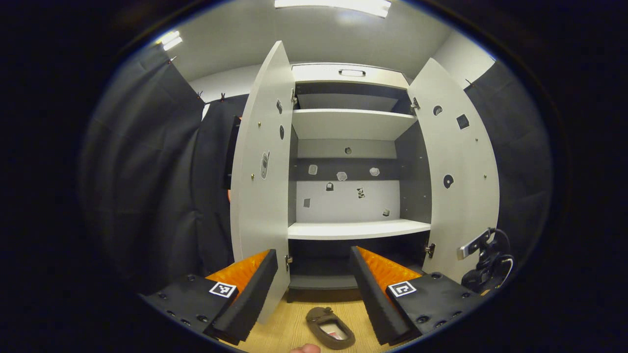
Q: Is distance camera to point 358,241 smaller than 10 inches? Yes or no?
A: no
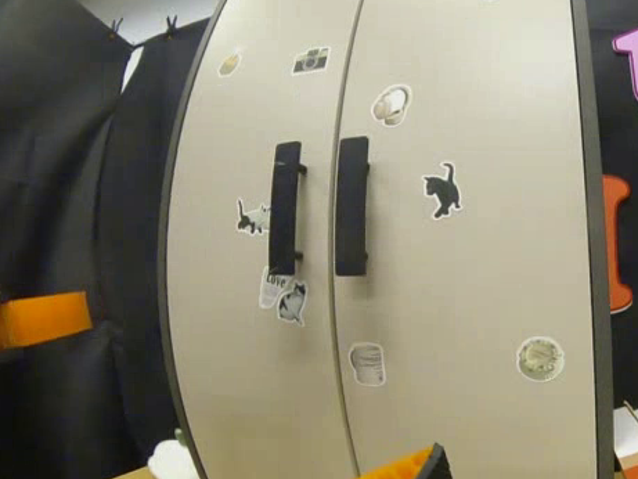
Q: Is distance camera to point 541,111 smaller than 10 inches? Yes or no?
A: no
